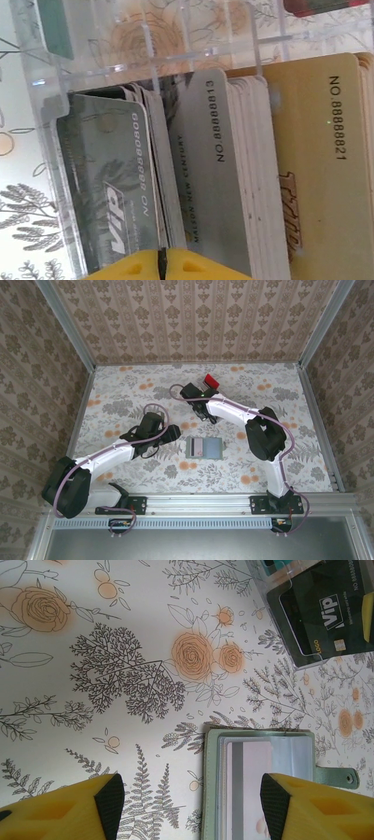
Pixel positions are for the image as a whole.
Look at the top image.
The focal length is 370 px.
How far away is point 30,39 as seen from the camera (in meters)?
0.144

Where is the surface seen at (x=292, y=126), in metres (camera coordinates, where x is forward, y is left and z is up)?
(0.108, -0.030, 0.004)

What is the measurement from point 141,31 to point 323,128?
10.3 centimetres

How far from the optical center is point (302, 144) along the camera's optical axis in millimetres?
107

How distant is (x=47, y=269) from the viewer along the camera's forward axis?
15.5cm

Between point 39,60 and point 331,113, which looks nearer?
point 331,113

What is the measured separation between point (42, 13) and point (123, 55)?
0.130ft

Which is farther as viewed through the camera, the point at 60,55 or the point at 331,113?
the point at 60,55

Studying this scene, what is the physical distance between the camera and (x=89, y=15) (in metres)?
0.157

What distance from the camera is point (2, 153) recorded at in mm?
141

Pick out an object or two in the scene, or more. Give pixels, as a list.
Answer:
- clear tray (266,27)
- credit cards (229,167)

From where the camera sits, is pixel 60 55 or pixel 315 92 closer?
pixel 315 92

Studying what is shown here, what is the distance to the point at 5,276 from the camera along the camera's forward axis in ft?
0.479

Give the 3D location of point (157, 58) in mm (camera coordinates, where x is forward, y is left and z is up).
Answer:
(176, 15, 40)

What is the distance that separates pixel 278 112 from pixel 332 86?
1.8 cm

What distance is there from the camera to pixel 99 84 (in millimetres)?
162

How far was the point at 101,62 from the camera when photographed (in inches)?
6.36
